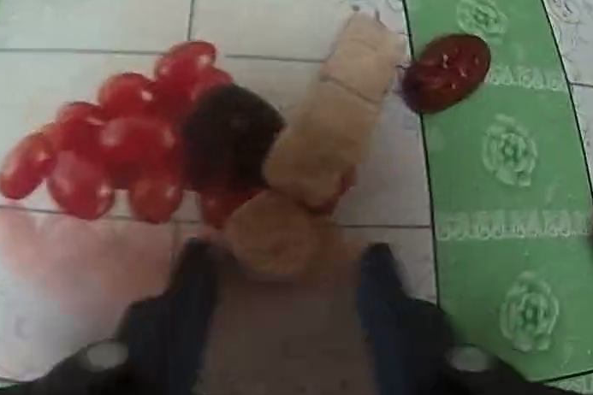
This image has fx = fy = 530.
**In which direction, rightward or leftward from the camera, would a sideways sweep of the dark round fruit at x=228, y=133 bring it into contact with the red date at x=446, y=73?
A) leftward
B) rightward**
B) rightward

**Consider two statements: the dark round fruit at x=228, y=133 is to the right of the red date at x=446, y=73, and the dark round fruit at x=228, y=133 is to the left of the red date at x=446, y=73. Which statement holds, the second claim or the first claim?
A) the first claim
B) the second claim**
B) the second claim

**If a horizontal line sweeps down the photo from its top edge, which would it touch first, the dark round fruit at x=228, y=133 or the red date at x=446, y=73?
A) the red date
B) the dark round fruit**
A) the red date

